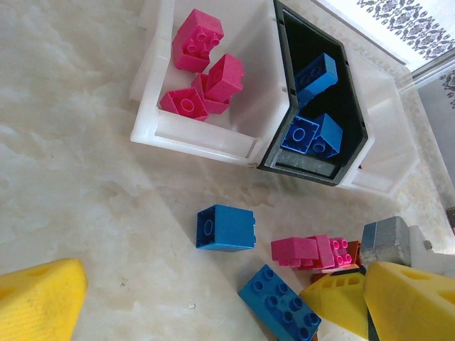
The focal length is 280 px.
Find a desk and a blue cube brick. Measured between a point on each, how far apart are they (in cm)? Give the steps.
Desk: pixel (86, 178), depth ≈ 20.8 cm
Blue cube brick: pixel (225, 227), depth ≈ 22.3 cm
Offset across the image ≈ 11.1 cm
Depth offset = 22.3 − 20.8 = 1.5 cm
Straight-line distance = √(offset across the image² + depth offset²) = √(11.1² + 1.5²) = 11.2 cm
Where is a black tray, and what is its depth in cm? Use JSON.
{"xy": [350, 96], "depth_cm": 32.5}
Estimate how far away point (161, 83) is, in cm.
19.6
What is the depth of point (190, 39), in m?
0.262
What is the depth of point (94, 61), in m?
0.245
